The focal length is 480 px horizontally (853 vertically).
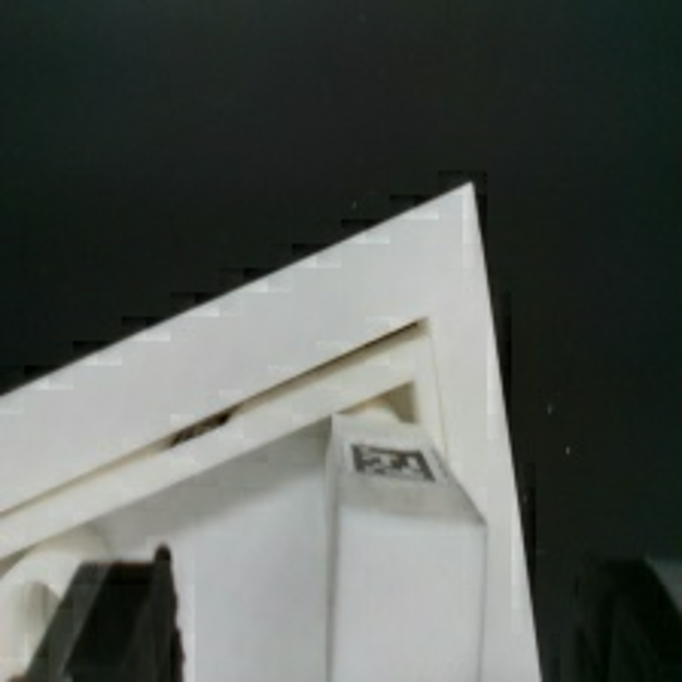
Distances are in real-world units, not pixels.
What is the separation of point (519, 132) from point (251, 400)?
116mm

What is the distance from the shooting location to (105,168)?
182mm

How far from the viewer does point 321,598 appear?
187 mm

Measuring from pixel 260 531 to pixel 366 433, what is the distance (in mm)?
61

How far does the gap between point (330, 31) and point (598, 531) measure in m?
0.153

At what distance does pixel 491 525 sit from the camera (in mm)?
161

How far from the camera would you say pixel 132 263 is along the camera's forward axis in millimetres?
183

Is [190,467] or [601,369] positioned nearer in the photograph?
[190,467]

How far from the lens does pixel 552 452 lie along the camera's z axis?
19.1cm

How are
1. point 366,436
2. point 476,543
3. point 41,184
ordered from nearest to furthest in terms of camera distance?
point 476,543 → point 366,436 → point 41,184

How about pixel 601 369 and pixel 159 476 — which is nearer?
pixel 159 476

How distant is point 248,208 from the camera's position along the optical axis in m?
0.184

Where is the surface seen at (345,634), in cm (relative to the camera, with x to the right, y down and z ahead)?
(0.0, 3.4, 9.7)

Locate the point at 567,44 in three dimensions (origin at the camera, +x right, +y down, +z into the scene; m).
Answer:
(0.085, -0.063, 0.186)

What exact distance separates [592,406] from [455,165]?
0.076 m

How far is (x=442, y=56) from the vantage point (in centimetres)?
18.5

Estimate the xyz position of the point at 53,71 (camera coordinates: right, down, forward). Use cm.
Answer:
(-10.9, -5.5, 17.9)

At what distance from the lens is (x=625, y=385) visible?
191 mm

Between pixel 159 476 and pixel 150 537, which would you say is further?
pixel 150 537

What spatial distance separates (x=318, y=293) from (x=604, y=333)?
116 millimetres

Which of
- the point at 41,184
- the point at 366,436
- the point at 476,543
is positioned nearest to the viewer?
the point at 476,543

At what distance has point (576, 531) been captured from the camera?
0.193 meters

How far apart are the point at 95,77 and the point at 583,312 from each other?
0.193 m
